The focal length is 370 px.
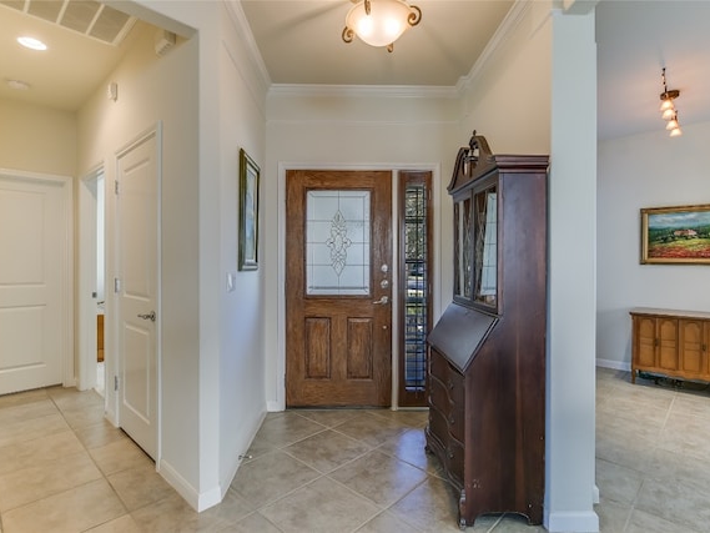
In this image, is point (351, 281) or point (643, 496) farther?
point (351, 281)

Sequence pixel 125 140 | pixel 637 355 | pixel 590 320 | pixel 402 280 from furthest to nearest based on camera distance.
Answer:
pixel 637 355
pixel 402 280
pixel 125 140
pixel 590 320

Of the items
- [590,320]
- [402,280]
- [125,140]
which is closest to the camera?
[590,320]

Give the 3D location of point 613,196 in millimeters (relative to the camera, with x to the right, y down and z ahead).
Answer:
(3201, -864, 4561)

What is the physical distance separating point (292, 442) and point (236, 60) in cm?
261

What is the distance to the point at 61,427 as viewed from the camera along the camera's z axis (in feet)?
9.37

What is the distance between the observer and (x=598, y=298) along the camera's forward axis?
15.5 feet

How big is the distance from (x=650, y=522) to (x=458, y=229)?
6.12 ft

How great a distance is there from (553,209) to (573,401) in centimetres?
96

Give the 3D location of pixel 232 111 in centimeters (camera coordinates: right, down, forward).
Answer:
(-76, -96, 228)

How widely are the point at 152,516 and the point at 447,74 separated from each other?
3.53 m

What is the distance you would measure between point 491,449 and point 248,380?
1.71 m

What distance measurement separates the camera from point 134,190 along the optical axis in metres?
2.52

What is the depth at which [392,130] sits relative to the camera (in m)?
3.29

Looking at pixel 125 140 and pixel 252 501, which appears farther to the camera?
pixel 125 140

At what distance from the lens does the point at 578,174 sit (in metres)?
1.81

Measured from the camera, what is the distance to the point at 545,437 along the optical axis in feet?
6.01

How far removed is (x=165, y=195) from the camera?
215 centimetres

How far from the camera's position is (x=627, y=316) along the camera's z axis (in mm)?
4498

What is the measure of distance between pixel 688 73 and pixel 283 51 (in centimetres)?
326

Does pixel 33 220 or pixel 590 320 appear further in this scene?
pixel 33 220

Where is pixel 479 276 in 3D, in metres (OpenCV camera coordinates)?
(0.71, 0.06, 2.09)

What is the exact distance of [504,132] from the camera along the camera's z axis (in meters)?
2.40
